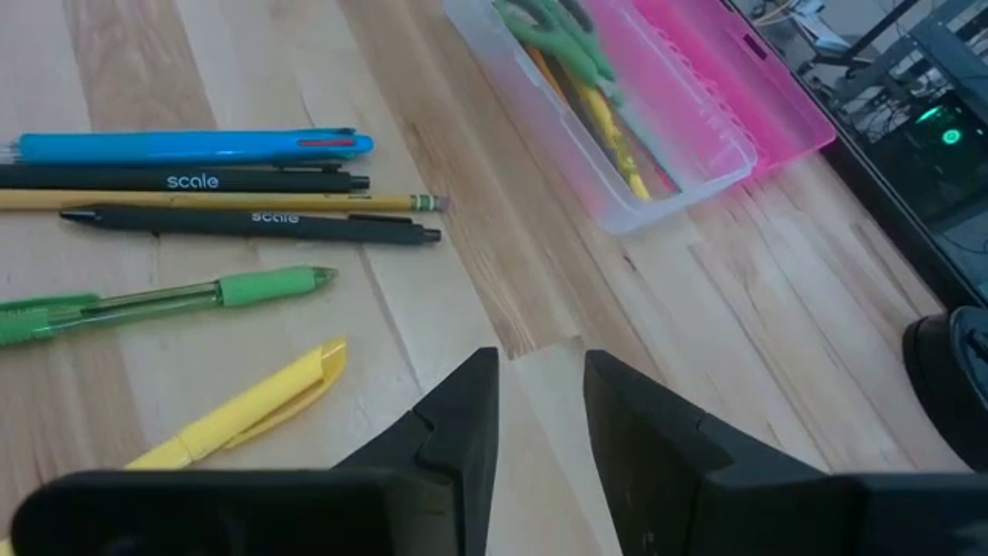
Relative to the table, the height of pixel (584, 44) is 2.6 cm.
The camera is 19.8 cm above the table.
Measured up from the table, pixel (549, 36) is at 2.4 cm.
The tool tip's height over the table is 10.6 cm.
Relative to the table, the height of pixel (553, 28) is 2.5 cm.
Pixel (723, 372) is 0.0 cm above the table.
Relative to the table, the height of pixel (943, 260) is 1.7 cm.
